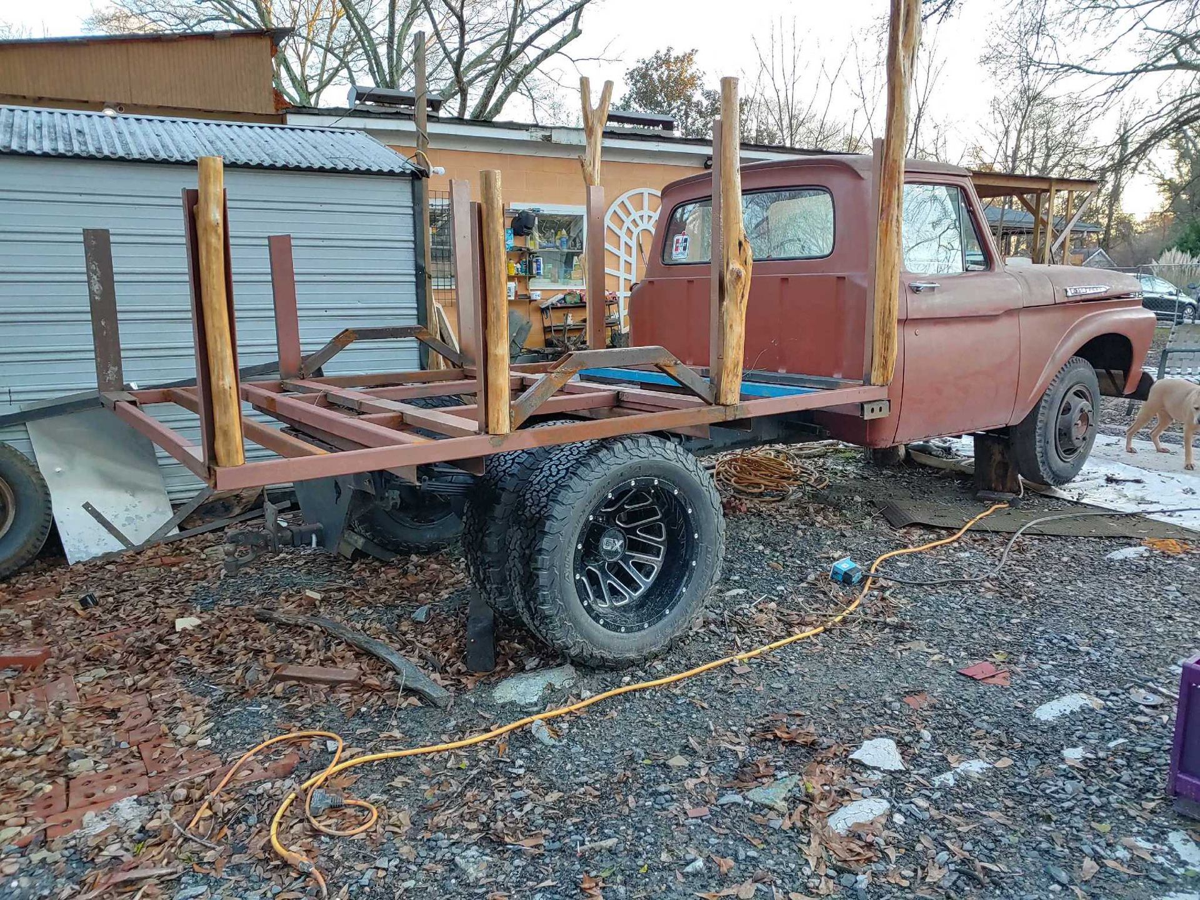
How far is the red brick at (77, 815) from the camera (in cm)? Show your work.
Opposite edges: (45, 830), (116, 800)
Real span ≈ 22.8 cm
Apparent span = sqrt((116 - 45)^2 + (830 - 800)^2) = 77 px
Focal length ≈ 850 px
Distance = focal length * real span / apparent span = 850 * 22.8 / 77 = 251.7 cm
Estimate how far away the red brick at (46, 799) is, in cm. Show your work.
Opposite edges: (53, 781), (53, 815)
Real span ≈ 10.6 cm
Apparent span = 815 - 781 = 34 px
Distance = focal length * real span / apparent span = 850 * 10.6 / 34 = 265.0 cm
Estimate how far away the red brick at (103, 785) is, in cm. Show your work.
Opposite edges: (68, 796), (147, 778)
Real span ≈ 25.8 cm
Apparent span = sqrt((147 - 68)^2 + (796 - 778)^2) = 81 px
Distance = focal length * real span / apparent span = 850 * 25.8 / 81 = 270.7 cm
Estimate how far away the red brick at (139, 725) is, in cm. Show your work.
Opposite edges: (121, 729), (160, 729)
Real span ≈ 14.3 cm
Apparent span = 160 - 121 = 39 px
Distance = focal length * real span / apparent span = 850 * 14.3 / 39 = 311.7 cm
